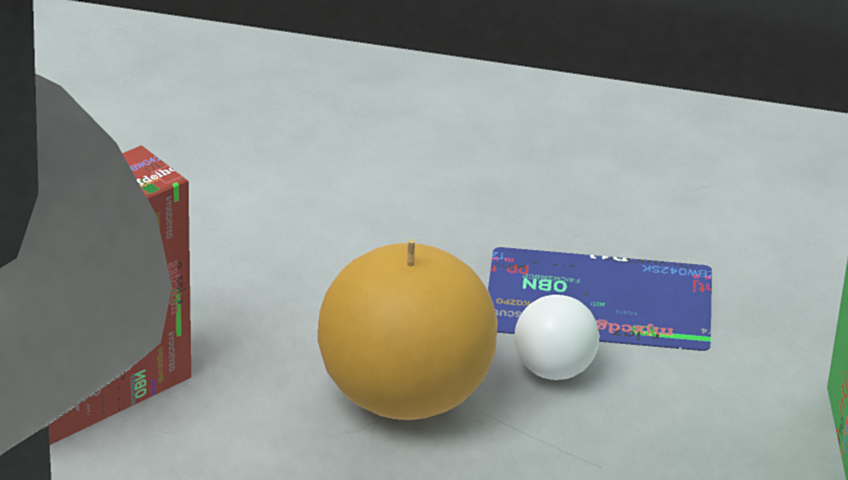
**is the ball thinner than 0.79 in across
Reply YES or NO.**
NO.

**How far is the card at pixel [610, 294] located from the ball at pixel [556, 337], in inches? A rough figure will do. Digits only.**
3

